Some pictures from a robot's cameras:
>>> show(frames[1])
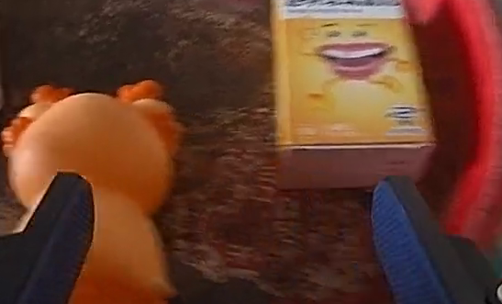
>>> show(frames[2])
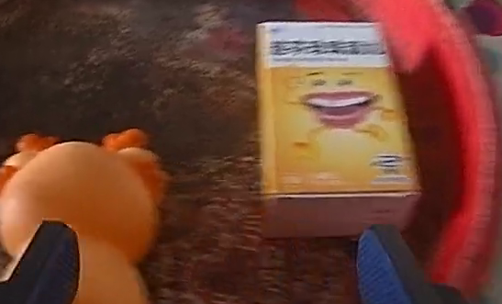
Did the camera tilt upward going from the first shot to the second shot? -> Yes.
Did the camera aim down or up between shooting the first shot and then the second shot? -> Up.
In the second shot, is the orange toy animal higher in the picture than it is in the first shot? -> No.
